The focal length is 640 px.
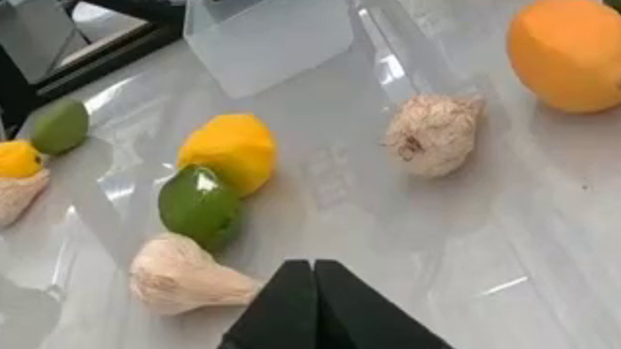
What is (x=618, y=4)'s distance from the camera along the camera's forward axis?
321mm

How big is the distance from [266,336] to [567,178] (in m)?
0.25

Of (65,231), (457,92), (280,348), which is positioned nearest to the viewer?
(280,348)

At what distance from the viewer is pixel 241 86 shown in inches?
19.64

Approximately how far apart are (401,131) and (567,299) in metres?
0.11

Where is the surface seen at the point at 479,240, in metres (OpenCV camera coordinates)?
(0.073, 0.029, 0.285)

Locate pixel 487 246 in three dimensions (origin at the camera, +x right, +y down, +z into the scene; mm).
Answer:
(75, 31, 279)

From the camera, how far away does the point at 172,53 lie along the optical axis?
2.209ft

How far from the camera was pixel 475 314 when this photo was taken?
0.834 ft

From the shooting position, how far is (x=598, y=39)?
0.30m

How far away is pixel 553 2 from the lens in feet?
1.06

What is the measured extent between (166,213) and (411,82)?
17.9cm

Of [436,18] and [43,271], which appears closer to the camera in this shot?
[43,271]

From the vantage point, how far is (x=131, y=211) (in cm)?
43.4

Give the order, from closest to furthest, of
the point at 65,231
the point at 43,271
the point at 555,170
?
1. the point at 555,170
2. the point at 43,271
3. the point at 65,231

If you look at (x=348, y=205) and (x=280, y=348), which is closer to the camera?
(x=280, y=348)

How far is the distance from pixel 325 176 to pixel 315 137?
4.8 cm

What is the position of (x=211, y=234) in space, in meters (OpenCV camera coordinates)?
(-0.054, 0.033, 0.346)

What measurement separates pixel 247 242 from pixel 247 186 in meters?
0.04

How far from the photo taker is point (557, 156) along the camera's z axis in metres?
0.31

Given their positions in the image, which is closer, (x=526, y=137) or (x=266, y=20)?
(x=526, y=137)

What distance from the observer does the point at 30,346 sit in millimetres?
357

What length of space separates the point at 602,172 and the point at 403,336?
0.24 m
